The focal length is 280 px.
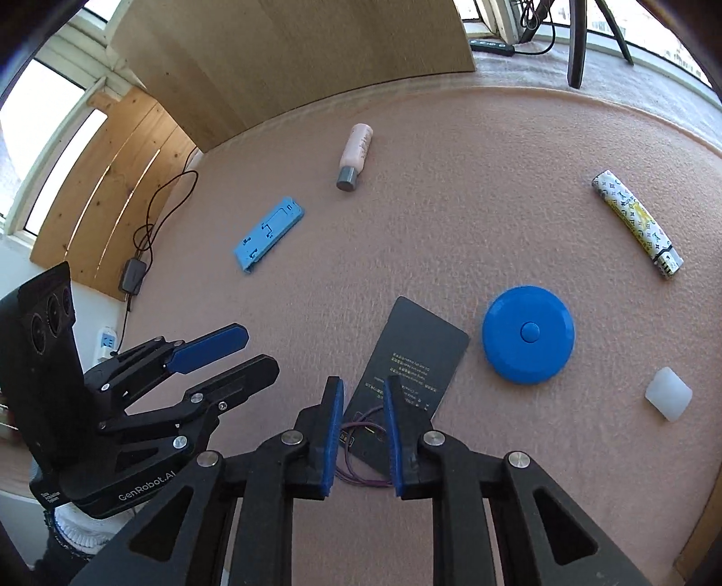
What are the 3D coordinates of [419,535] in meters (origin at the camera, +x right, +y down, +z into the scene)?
(0.032, 0.125, 0.118)

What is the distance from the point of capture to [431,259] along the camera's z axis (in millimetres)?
165

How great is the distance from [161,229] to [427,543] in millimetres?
605

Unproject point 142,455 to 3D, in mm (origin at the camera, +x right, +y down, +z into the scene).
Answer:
(-91, 59, 77)

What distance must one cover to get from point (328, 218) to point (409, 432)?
0.18 meters

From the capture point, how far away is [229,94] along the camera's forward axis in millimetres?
304

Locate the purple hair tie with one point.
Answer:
(361, 450)

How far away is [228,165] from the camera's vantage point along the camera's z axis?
35.6cm

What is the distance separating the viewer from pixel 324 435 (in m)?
0.08

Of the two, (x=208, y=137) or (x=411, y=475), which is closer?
(x=411, y=475)

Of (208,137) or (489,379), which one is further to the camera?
(208,137)

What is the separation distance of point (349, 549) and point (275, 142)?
1.406 ft

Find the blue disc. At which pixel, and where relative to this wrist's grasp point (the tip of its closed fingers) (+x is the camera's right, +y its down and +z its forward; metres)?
(528, 333), offset (0.078, -0.027, -0.012)

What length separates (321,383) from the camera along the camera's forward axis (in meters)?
0.17

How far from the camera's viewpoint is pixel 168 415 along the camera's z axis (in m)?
0.09

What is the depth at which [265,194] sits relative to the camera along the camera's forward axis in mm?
270

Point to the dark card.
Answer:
(417, 355)

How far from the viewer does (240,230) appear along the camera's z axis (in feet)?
0.89

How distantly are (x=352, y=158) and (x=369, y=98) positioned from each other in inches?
5.17

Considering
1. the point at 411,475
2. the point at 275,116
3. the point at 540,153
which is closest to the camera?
the point at 411,475
